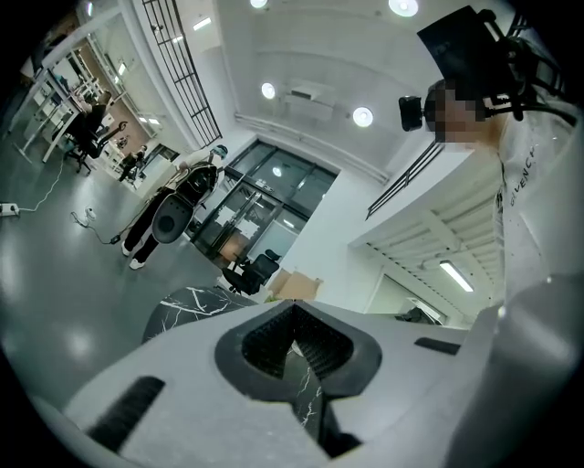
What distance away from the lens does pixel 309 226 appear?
3.44 metres

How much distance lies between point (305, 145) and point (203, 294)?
4.98m

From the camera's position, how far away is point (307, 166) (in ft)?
14.27

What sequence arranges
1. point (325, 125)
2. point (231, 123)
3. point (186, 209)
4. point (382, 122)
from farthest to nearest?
point (231, 123) > point (325, 125) > point (382, 122) > point (186, 209)

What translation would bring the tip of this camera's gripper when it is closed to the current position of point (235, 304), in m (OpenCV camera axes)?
(-0.235, 0.232, 0.379)

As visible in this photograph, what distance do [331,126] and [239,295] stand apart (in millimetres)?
4660

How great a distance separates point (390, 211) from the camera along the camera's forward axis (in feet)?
6.58

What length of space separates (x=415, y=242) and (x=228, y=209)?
4.64 meters

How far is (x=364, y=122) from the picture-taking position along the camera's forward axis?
2.67 meters

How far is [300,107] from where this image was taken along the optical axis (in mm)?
3279

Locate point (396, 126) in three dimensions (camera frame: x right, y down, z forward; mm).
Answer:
(2539, -2621, 2406)

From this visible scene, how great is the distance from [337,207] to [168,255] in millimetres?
4177

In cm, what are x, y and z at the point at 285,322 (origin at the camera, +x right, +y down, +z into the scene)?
(-0.6, 6.4, 8.9)

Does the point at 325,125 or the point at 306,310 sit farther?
the point at 325,125

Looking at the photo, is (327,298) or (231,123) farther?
(231,123)

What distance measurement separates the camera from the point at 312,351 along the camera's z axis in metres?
0.08

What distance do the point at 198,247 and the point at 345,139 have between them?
5.36 meters

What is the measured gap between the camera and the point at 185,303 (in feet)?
0.92

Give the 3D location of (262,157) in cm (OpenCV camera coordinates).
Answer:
(-109.7, -268.5, 449.0)

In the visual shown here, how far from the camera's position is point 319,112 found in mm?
3188

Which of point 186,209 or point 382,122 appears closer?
point 186,209

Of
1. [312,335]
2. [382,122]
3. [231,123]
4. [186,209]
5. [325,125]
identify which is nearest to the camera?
[312,335]

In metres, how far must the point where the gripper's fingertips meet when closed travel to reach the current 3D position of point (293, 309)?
0.01

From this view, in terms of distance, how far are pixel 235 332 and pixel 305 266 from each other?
321.6 centimetres

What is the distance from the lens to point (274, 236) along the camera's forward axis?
11.892ft

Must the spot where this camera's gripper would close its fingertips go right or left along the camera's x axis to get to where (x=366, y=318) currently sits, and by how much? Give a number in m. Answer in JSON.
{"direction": "right", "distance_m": 0.038}

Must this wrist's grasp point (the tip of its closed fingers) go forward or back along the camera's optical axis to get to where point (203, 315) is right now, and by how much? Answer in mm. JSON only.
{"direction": "forward", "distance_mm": 178}
